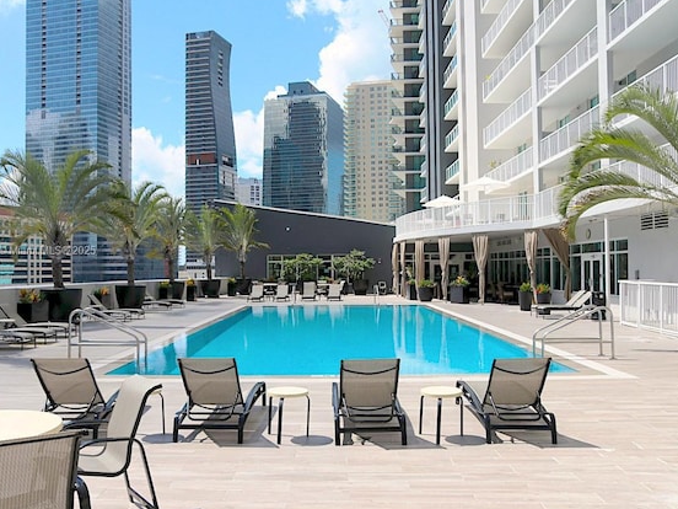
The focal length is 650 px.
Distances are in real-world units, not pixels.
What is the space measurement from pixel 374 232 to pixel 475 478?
32430mm

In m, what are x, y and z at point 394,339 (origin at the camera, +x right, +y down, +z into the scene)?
(1.44, 2.20, 16.68)

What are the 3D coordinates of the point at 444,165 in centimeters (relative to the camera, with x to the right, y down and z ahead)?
(686, -582, 4235)

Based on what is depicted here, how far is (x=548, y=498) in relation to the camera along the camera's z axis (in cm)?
448

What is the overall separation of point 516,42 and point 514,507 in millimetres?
30488

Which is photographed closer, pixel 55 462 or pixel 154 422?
pixel 55 462

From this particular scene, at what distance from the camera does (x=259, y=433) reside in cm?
645

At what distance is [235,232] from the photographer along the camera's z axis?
3497cm

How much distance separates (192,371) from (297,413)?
146 cm

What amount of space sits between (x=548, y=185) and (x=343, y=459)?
2421 centimetres

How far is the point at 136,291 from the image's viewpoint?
74.0 ft

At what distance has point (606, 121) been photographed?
40.0ft

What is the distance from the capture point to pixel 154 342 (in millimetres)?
14096

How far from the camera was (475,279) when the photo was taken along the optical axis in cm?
3062

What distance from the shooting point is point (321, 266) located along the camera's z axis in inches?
1464

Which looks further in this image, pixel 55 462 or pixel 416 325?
pixel 416 325

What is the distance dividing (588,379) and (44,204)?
14.3 m

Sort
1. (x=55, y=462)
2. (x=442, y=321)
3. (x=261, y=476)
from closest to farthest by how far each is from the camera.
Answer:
(x=55, y=462) < (x=261, y=476) < (x=442, y=321)

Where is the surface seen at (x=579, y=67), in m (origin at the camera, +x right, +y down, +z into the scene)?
(8.02, -6.26, 21.67)

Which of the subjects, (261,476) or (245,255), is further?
(245,255)

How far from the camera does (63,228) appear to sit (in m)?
17.8

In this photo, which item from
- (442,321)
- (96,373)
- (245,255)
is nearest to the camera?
(96,373)

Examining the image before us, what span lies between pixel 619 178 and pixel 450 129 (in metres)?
31.2
